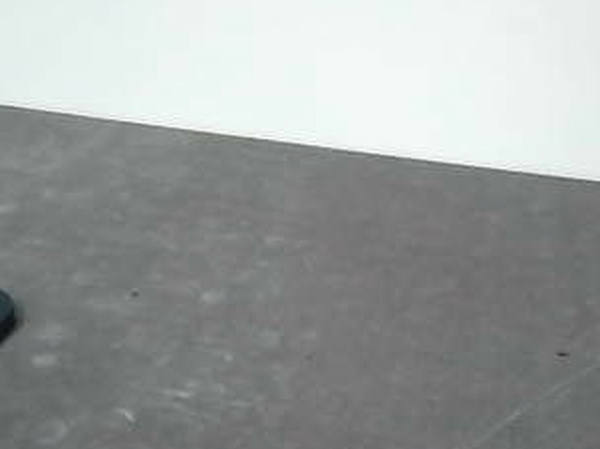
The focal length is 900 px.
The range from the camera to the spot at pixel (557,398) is 41 centimeters.
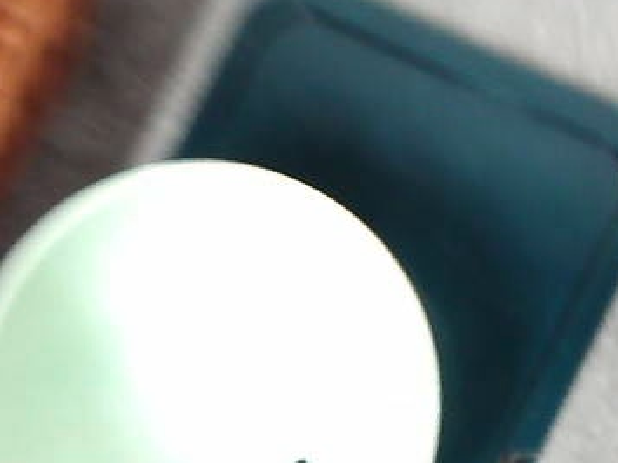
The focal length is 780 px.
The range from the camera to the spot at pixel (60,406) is 25 centimeters.
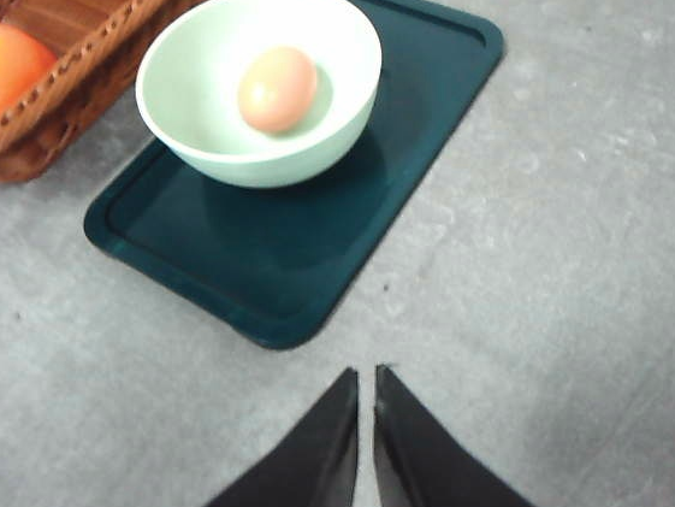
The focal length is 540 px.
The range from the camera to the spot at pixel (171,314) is 30 centimeters.
